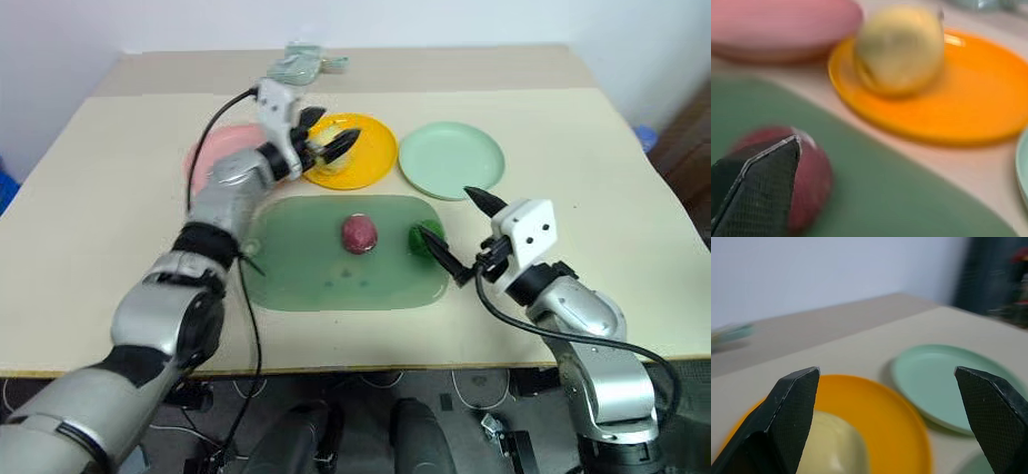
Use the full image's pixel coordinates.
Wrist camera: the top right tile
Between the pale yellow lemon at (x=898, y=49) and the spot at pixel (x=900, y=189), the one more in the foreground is the spot at pixel (x=900, y=189).
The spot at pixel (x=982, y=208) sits 26.2 cm from the camera.
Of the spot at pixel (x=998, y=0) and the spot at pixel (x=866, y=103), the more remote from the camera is the spot at pixel (x=998, y=0).
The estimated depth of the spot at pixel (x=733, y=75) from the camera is 37.3 cm.
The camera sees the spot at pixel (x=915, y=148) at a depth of 31.0 cm.
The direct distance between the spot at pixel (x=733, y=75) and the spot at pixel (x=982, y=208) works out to 23.7 cm.
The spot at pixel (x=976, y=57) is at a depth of 42.1 cm.
